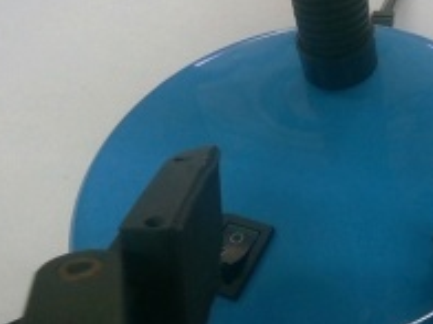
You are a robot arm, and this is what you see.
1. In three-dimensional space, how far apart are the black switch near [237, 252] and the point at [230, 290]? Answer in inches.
0.4 inches
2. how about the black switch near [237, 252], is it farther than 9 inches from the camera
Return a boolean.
false
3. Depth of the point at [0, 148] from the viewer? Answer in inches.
8.7 inches
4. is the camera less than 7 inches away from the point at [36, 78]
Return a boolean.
false
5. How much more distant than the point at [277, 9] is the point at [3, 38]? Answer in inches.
2.4 inches
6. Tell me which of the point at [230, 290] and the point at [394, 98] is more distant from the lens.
the point at [394, 98]
